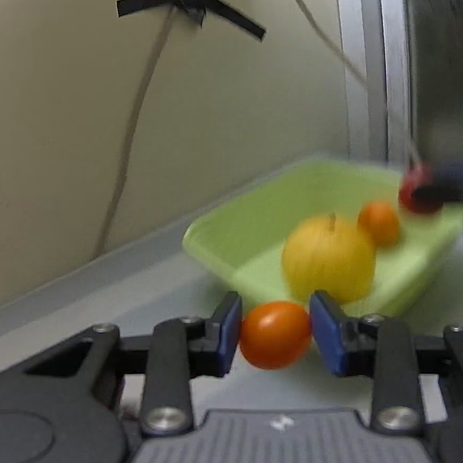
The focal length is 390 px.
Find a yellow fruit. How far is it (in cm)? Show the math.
Position in the image: (329, 255)
Edges: (281, 256), (374, 260)
Size in pixels = sqrt((374 - 281)^2 + (260 - 256)^2) = 93 px
Real size: about 6.2 cm
Distance = focal length * real size / size in pixels = 390 * 6.2 / 93 = 26.0 cm
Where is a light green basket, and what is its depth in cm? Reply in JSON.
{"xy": [238, 241], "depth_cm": 33.7}
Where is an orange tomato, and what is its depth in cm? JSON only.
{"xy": [276, 329], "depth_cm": 13.6}
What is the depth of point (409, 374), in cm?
7.0
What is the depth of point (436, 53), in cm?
51.9
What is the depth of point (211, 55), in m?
0.44
